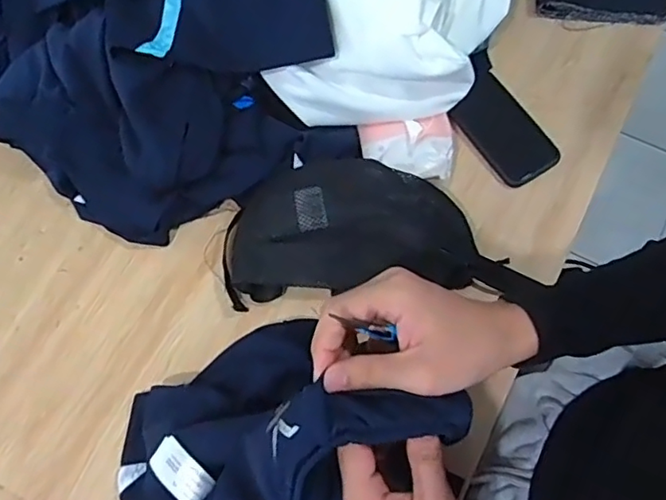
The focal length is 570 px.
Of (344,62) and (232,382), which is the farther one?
(344,62)

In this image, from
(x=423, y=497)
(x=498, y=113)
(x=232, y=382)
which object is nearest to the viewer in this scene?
(x=423, y=497)

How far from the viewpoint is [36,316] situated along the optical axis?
64.9 cm

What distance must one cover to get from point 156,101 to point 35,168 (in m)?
0.237

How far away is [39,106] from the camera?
630mm

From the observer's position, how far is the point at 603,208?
1.521 m

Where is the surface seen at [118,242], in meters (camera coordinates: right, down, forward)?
(-0.249, -0.009, 0.668)

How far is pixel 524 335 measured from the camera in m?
0.394

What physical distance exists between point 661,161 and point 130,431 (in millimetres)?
1550

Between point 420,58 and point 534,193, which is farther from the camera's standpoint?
point 534,193

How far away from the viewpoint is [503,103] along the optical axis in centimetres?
70.4

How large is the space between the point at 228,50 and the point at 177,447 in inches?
15.44

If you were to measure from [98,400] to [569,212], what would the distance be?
1.849ft

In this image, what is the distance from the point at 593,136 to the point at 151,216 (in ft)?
1.742

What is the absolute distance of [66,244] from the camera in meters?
0.675

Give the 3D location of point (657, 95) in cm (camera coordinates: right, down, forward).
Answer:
(93.2, -44.2, 162.3)

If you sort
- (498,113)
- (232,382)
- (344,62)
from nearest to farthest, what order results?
(232,382) → (344,62) → (498,113)

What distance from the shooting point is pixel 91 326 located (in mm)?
641

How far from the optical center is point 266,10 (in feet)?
1.928

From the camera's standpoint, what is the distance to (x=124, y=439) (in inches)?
23.32

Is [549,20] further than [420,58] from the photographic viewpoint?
Yes

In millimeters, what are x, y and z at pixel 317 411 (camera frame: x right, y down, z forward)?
(-10, 107, 380)

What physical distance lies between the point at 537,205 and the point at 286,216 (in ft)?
0.955
